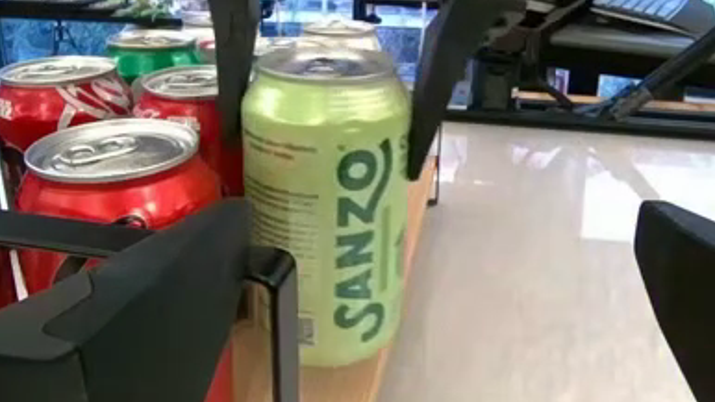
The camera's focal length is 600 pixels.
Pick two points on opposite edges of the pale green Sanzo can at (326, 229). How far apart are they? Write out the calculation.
Real span ~ 12.1 cm
Endpoints: (326, 49), (326, 365)
Span in the image = 365 - 49 = 316 px
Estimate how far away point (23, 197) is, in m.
0.192
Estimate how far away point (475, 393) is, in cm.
32.1
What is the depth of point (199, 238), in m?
0.087
